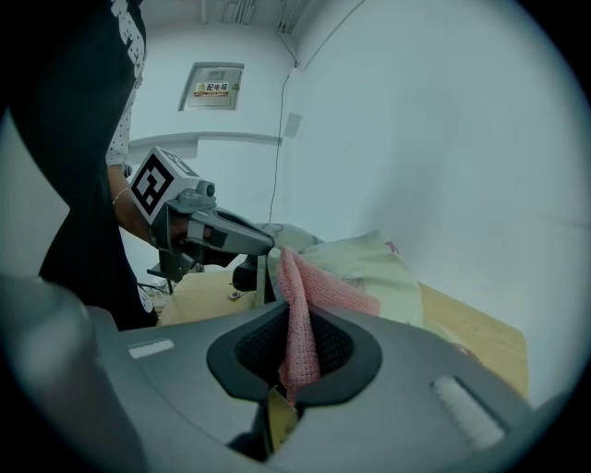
Prompt: Let me know the depth of the point at (x=271, y=229). A rough figure will do.
Response: 10in or so.

Prompt: What depth does the camera see the point at (x=313, y=199) at? A rough figure will do.
Response: Somewhere near 33in.

Prompt: Camera distance of the point at (x=394, y=170)? A rough figure will do.
Response: About 14in.

Prompt: is the point at (x=238, y=320) further away than 5in from cam
(Y/N)
Response: N.

Prompt: In this picture, how far from the camera is the point at (x=410, y=222)? A rough figure will do.
Response: Estimated at 13in.

Prompt: Give the depth of the point at (x=369, y=179) relative to the camera. A rough figure will do.
Response: It's 18in away.

Prompt: Please tell me the depth of the point at (x=345, y=132) as seen from the camera. A rough figure will do.
Response: 21in or so.

Prompt: Give an estimate of the distance between the point at (x=394, y=170) and the point at (x=238, y=320). A rough figure will do.
Response: Best guess: 20in.

